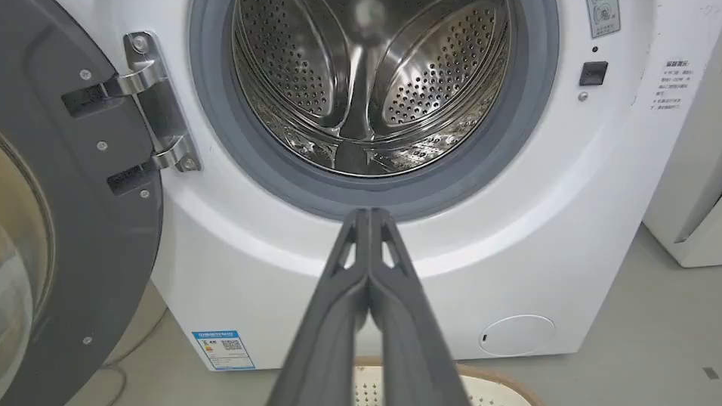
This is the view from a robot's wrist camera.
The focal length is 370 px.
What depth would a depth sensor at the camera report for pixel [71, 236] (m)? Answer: 0.316 m
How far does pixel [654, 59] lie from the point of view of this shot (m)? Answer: 0.306 m
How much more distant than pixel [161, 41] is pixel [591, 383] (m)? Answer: 0.239 m
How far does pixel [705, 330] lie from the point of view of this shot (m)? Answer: 0.618 m
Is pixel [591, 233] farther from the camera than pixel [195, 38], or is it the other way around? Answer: Pixel [591, 233]
